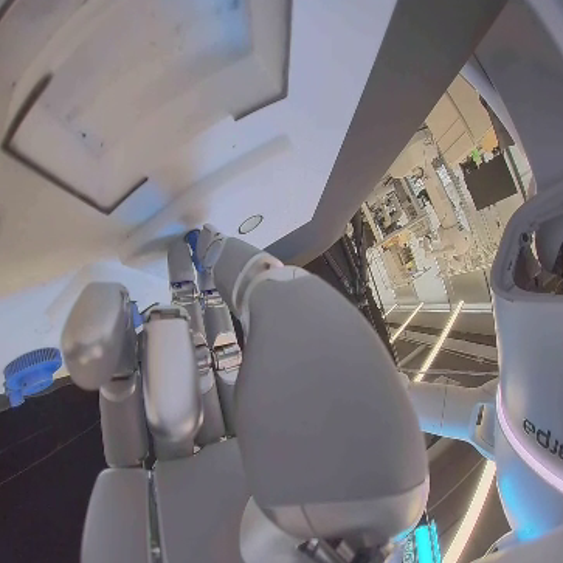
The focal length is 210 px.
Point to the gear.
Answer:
(31,374)

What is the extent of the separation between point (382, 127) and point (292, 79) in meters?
0.122

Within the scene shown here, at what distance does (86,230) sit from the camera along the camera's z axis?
0.228 feet

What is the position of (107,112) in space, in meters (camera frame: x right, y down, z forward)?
(-0.039, -0.033, 0.033)

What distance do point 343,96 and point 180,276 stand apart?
0.416 feet

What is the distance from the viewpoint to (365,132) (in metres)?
0.151

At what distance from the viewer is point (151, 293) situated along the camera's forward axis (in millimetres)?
162

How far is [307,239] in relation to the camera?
381mm

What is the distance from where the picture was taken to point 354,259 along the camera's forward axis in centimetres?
74.3

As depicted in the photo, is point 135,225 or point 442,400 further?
point 442,400

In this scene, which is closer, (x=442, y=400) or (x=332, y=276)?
(x=442, y=400)

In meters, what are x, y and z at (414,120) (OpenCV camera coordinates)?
(0.138, -0.136, 0.173)

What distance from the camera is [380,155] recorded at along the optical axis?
0.214 metres

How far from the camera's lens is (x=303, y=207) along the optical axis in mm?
219

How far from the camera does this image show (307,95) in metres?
0.088

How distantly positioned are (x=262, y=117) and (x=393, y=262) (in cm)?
386.4

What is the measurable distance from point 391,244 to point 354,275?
10.021 feet

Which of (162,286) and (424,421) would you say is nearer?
(162,286)
